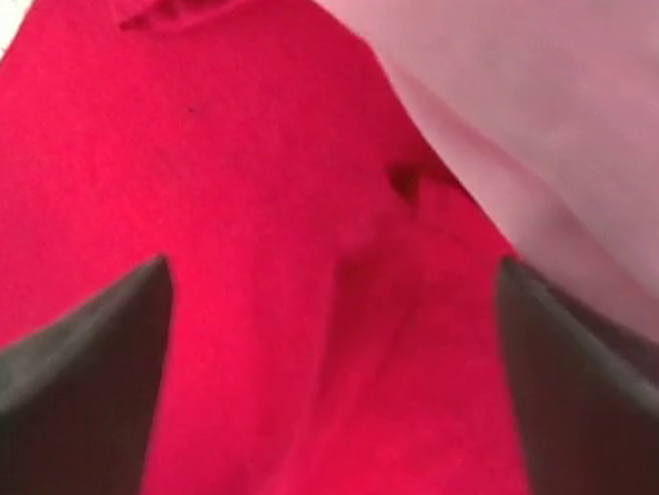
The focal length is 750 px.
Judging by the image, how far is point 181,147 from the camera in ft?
0.893

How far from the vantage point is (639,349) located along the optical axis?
9.8cm

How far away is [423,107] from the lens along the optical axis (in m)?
0.147

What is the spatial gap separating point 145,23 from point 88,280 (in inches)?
4.42

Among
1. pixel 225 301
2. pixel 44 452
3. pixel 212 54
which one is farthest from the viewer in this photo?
pixel 225 301

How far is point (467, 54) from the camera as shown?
0.407ft

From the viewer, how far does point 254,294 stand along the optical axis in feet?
0.881

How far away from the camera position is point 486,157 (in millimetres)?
141

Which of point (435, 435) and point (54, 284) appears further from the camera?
point (54, 284)

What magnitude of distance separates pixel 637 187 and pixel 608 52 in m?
0.022

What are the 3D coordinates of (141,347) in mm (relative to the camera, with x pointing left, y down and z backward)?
(32, 17, -130)

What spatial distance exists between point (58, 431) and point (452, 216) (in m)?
0.149

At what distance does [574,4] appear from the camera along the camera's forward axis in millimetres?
113

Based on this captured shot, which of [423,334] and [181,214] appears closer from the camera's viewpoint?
[423,334]

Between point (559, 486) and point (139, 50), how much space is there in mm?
220

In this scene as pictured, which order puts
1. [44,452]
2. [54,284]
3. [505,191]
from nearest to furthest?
[44,452]
[505,191]
[54,284]

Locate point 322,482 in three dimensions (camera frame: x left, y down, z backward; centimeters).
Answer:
(0.2, 8.2, -27.1)

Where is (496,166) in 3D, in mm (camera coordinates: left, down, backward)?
(-32, -15, -140)

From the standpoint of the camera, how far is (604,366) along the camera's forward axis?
0.305ft

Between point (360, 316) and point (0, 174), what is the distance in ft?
0.616

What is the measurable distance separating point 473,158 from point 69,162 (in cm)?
21.3

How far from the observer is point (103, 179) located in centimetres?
29.8

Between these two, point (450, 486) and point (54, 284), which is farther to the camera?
point (54, 284)
